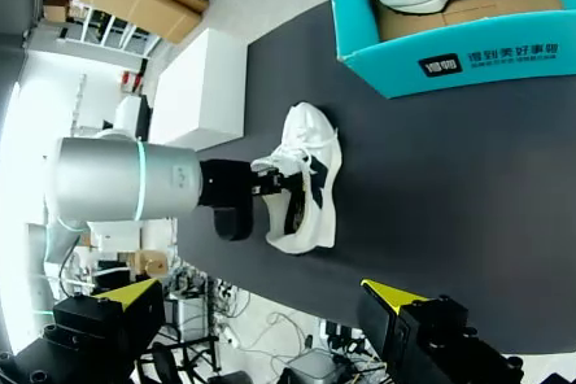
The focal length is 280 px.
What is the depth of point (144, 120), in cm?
175.0
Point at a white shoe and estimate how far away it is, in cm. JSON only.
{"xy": [302, 216], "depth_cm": 49.7}
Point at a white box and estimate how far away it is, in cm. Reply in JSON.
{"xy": [201, 88], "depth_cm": 64.4}
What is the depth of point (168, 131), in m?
0.791
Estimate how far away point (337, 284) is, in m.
0.477
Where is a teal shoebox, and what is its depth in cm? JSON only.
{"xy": [478, 44], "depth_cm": 21.5}
